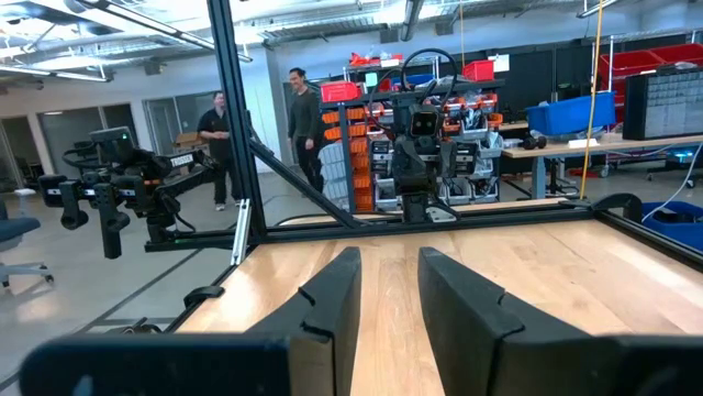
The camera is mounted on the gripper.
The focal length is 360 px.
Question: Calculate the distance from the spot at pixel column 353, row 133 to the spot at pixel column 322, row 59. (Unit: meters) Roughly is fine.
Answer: About 2.95 meters

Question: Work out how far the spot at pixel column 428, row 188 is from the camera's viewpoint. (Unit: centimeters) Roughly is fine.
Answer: About 75 centimeters

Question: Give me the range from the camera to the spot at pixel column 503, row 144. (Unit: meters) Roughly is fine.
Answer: About 2.13 meters

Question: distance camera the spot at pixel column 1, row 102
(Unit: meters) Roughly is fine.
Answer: About 4.79 meters

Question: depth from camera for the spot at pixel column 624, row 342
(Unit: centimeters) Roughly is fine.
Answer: About 4 centimeters

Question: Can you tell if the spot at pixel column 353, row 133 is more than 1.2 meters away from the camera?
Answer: Yes

